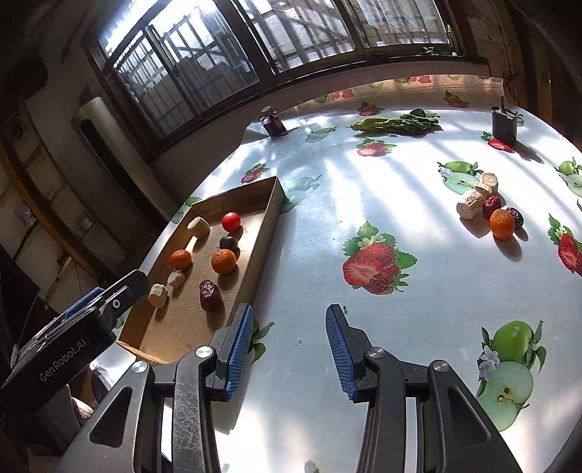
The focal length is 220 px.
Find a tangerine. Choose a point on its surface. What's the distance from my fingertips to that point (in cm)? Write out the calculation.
Where the fingertips would meet: at (289, 312), depth ~ 12.9 cm
Tangerine: at (223, 261), depth ~ 26.5 cm
Ahead = object depth - fingertip depth = 26.5 - 12.9 = 13.6 cm
Right of the fingertips ~ -8.0 cm
Down from the fingertips ~ -2.4 cm
Distance = sqrt(ahead**2 + right**2 + down**2) = sqrt(13.6**2 + (-8.0)**2 + (-2.4)**2) = 16.0 cm
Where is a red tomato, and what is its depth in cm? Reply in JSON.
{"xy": [231, 221], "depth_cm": 32.4}
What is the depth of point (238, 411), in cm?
15.8
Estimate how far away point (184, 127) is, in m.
1.50
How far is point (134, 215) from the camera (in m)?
1.64
